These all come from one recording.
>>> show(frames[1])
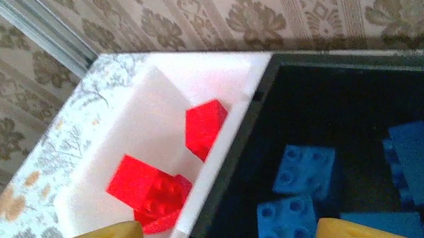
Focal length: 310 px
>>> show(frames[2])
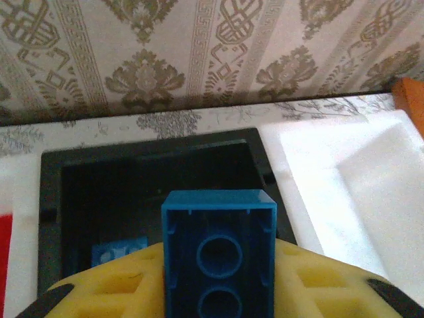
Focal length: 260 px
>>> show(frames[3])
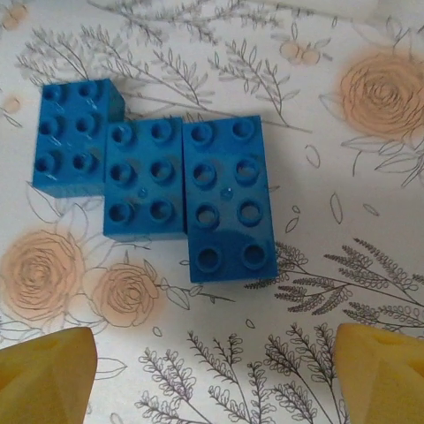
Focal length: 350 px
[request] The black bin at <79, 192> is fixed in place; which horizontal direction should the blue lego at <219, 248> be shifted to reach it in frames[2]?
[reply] left
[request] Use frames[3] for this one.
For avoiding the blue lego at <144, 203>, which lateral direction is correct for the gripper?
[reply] right
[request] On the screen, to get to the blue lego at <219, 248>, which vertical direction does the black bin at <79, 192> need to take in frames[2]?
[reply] down
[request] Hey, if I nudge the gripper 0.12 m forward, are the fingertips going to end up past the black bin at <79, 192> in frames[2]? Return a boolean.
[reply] true
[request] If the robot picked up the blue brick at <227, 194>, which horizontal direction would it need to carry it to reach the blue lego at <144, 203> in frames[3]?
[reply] left
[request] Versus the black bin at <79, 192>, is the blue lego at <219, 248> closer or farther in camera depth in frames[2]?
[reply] closer
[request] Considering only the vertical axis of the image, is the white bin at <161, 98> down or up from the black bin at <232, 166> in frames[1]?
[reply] up
